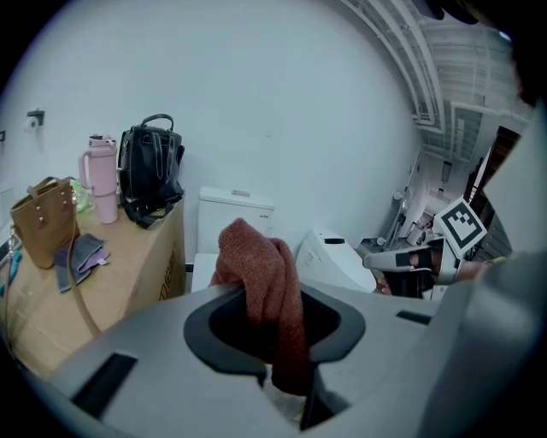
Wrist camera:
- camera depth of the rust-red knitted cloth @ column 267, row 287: 75 mm.
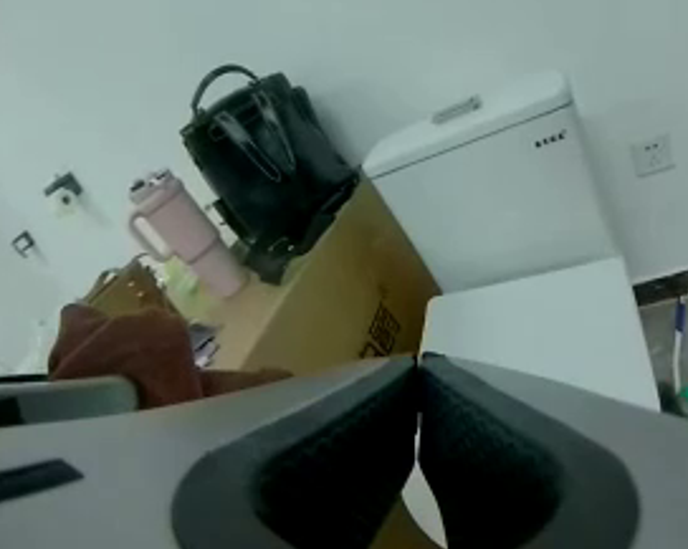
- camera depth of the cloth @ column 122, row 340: 211 mm.
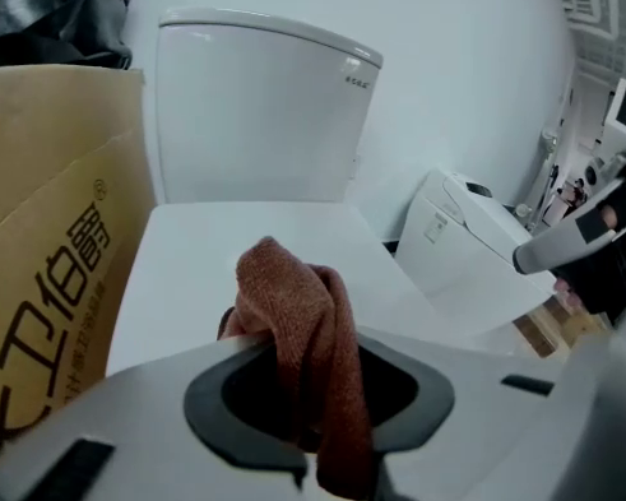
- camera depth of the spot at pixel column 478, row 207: 486 mm.
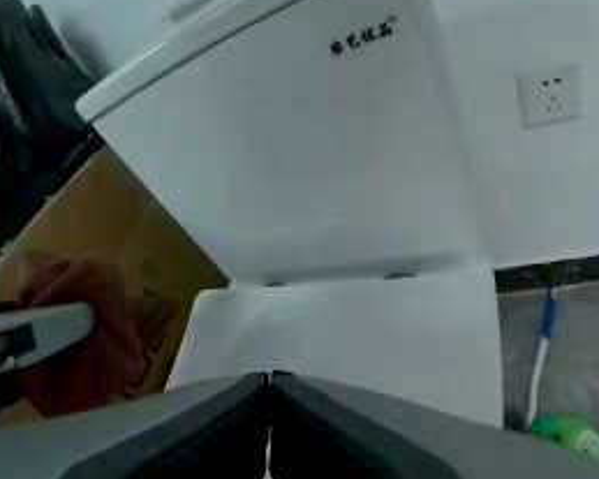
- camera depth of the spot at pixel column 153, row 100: 286 mm.
